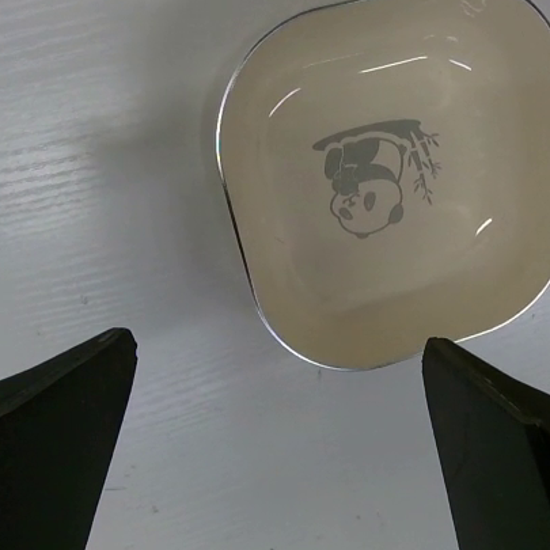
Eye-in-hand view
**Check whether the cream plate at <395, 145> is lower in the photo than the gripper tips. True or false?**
False.

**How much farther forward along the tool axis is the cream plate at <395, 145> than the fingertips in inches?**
Approx. 4.6 in.

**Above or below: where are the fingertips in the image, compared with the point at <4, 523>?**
Above.

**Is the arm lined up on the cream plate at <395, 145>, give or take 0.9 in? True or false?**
False.

